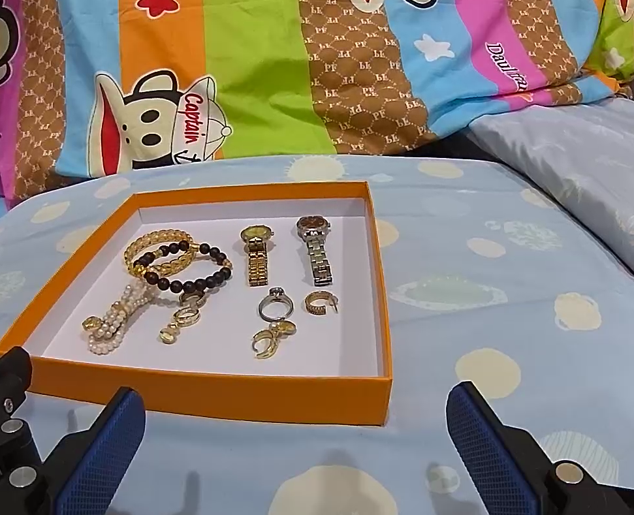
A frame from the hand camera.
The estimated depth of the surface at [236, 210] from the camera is 345 millimetres.
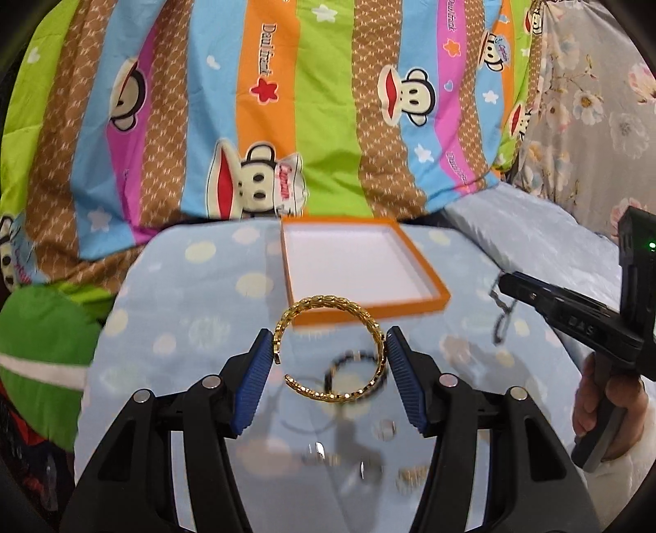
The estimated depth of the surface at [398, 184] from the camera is 555 millimetres.
